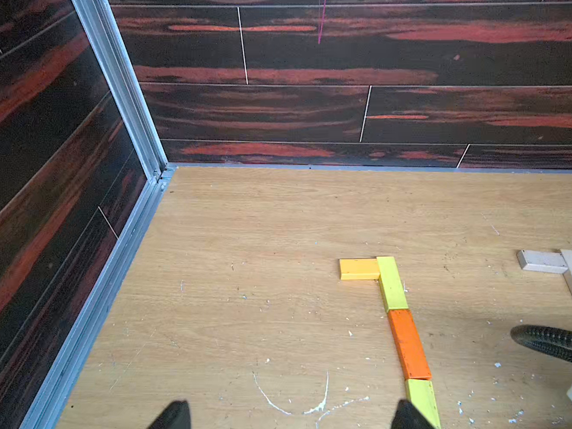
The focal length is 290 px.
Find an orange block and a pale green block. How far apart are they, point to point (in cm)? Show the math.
Orange block: at (404, 331), depth ~ 39.0 cm
Pale green block: at (390, 277), depth ~ 44.1 cm
Offset across the image ~ 6.3 cm
Depth offset = 44.1 - 39.0 = 5.1 cm
Straight-line distance = sqrt(offset across the image**2 + depth offset**2) = sqrt(6.3**2 + 5.1**2) = 8.1 cm
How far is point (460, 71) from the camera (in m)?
0.479
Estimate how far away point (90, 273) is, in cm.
48.7
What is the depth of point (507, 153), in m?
0.588
